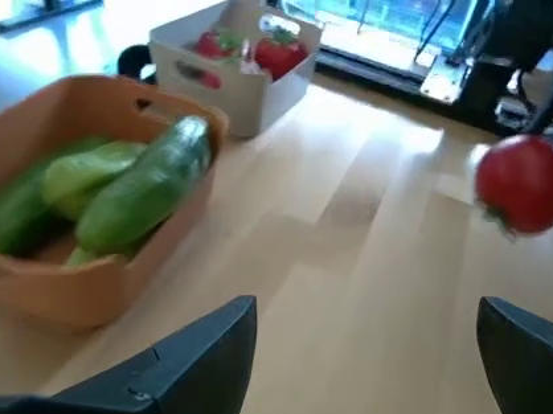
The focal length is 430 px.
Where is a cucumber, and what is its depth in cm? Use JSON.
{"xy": [15, 222], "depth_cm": 29.4}
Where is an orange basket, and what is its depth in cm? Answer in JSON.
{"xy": [77, 298], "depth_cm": 25.2}
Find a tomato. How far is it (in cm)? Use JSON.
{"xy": [527, 177], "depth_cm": 28.2}
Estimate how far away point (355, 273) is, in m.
0.37
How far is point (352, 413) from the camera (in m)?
0.28
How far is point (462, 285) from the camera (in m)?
0.38
